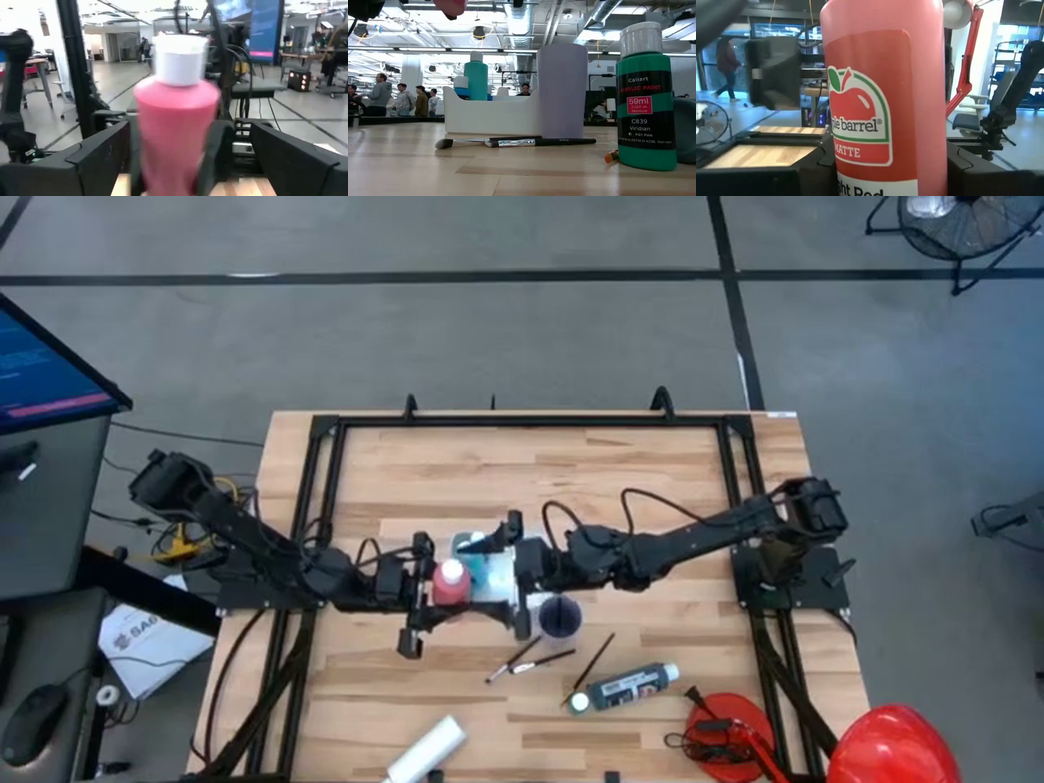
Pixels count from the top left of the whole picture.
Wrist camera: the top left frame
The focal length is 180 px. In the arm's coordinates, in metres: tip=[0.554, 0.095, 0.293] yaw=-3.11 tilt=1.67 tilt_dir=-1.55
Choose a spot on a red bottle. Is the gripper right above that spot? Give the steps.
Red bottle: at (176, 108)
Where the gripper would land: (191, 172)
Gap right in the picture ~ -0.010 m
Gap up in the picture ~ -0.020 m, after correcting for the viewing angle (in raw pixels, the point is above the landing spot)
Picture right, in the arm's axes = (cos(yaw), sin(yaw)) = (cos(-3.11), sin(-3.11)) = (-1.000, -0.032)
Picture up, in the arm's axes = (-sin(yaw), cos(yaw)) = (0.032, -1.000)
Move = gap right * picture right + gap up * picture up = -0.010 * (-1.000, -0.032) + (-0.020) * (0.032, -1.000) = (0.009, 0.020) m
New position = tip + move = (0.554, 0.095) + (0.009, 0.020) = (0.563, 0.115) m
Distance to move = sqrt(0.009**2 + 0.020**2) = 0.022 m
Lined up (within 0.02 m)? 0.022 >= 0.02, so no
